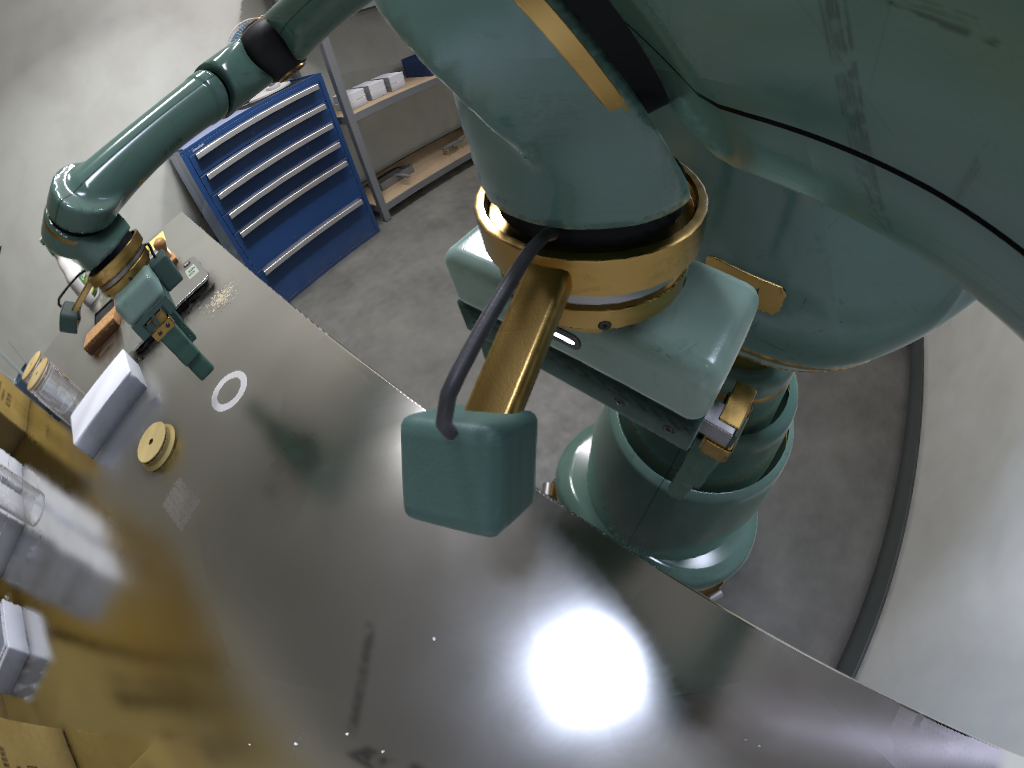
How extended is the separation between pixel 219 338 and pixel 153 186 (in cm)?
169.2

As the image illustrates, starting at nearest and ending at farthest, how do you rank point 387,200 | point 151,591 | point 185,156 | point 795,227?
point 795,227, point 151,591, point 185,156, point 387,200

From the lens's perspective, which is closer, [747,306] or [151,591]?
[747,306]

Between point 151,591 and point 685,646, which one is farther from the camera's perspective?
point 151,591

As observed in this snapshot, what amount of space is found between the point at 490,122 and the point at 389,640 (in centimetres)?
32.2

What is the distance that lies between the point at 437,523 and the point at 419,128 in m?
2.874

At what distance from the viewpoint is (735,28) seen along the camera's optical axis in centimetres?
2.2

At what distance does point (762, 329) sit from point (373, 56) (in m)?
2.584

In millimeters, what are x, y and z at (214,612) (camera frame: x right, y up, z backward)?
(-277, -213, -276)

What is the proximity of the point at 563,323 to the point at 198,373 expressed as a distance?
1.343ft

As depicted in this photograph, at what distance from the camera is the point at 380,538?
311 millimetres

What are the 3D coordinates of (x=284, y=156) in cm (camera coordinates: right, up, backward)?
(-94.0, 94.0, -136.1)

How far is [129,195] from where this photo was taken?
0.241 metres

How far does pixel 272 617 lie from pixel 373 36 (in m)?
2.667

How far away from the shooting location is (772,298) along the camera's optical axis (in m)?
0.232

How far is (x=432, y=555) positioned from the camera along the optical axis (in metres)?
0.299

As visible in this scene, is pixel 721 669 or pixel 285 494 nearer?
pixel 721 669

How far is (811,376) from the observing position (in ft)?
3.850

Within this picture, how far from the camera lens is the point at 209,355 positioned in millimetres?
482

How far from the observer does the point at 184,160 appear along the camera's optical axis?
1.054m

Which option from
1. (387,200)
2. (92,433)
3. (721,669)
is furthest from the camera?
(387,200)

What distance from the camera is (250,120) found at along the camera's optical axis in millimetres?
1157

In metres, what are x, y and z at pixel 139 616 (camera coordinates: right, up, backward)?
(-0.404, -0.252, -0.269)
